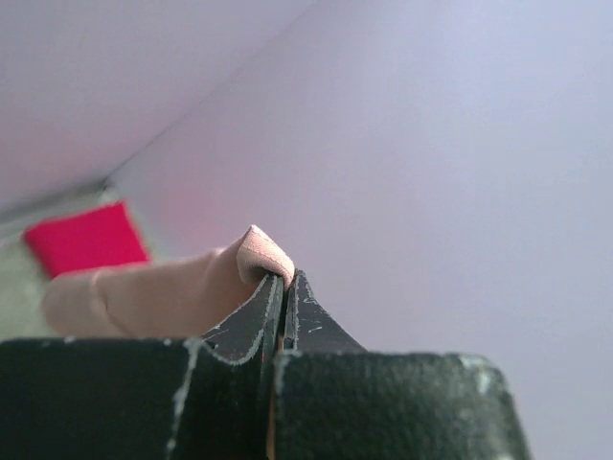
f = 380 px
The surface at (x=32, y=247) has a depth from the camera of 62.4 cm.
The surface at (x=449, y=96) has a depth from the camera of 66.4 cm.
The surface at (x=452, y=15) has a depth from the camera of 62.5 cm.
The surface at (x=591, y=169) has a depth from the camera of 65.2 cm.
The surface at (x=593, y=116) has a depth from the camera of 62.6 cm.
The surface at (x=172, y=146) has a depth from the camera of 80.2 cm.
